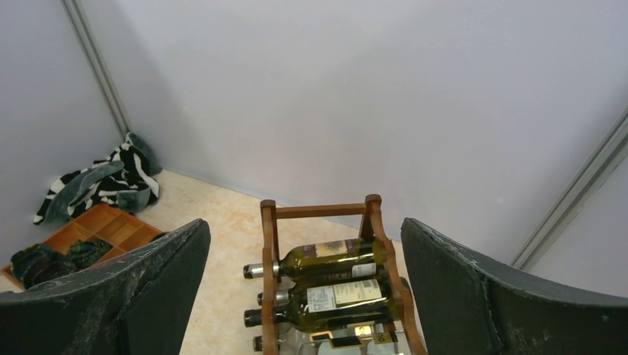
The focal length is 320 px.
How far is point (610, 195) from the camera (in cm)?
54.4
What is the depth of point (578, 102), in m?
0.55
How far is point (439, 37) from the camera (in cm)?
56.8
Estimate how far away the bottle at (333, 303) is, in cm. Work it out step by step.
True span: about 7.0 cm
Endpoints: (331, 285), (337, 328)
Apparent span = sqrt((337 - 331)^2 + (328 - 285)^2) = 43 px
Distance from the camera = focal length * true span / apparent span = 320 * 7.0 / 43 = 52.1 cm
